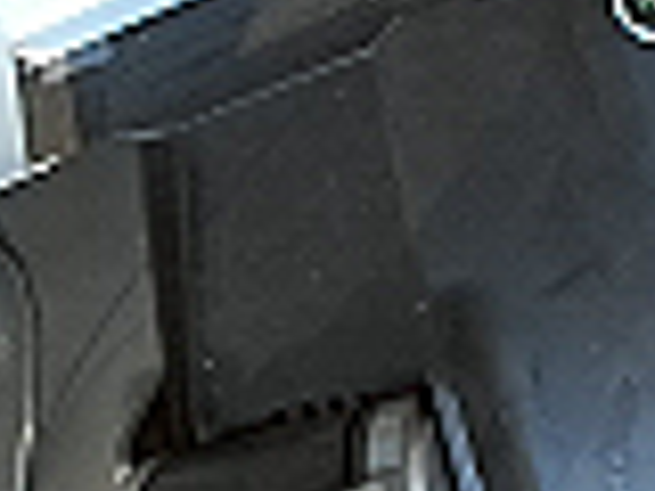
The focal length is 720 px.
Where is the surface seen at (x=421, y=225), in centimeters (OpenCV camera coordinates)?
(5.9, -1.2, 43.7)

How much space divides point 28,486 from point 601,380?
36.8 centimetres

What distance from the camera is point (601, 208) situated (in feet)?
1.301

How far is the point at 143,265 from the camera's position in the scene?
18.54 inches

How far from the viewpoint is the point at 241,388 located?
1.558ft

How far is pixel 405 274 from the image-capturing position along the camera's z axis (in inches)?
17.64

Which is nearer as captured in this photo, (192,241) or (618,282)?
(618,282)

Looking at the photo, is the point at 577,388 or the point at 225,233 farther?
the point at 225,233

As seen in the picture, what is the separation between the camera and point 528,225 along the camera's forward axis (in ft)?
1.351

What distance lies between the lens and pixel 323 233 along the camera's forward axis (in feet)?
1.552

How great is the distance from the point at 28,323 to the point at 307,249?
19.5cm

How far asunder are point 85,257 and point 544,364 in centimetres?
30.2

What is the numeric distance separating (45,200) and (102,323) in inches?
3.99

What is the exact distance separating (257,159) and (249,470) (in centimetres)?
21.8

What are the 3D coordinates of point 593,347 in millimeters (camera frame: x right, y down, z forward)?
(149, 57, 388)

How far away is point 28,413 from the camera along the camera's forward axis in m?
0.484

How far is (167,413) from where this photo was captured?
451 mm

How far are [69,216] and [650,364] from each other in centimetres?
38.0

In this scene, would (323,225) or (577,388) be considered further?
(323,225)

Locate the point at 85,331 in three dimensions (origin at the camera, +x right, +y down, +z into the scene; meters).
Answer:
(-0.157, 0.057, 0.477)

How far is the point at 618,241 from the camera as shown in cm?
39.1
